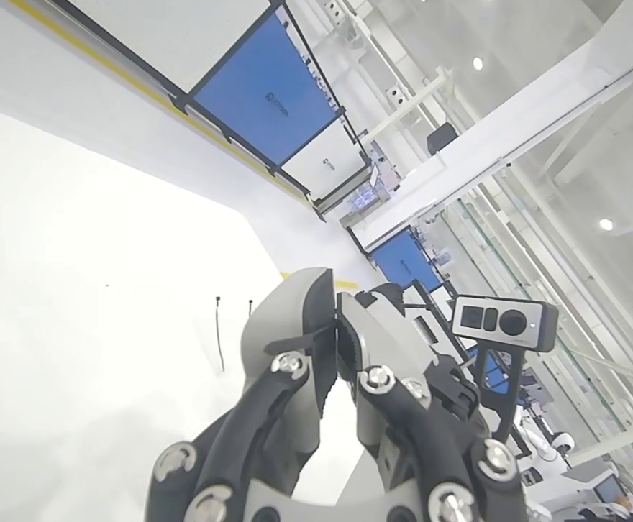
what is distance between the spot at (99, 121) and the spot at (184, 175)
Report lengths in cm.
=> Around 42.9 cm, point to point.
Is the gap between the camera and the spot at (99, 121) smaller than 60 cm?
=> no
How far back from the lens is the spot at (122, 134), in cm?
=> The spot at (122, 134) sits about 153.9 cm away.
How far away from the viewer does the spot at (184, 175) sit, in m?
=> Estimated at 1.810 m.
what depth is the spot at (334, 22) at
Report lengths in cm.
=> The camera is 502.8 cm from the spot at (334, 22).
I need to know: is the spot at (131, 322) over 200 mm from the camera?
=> yes
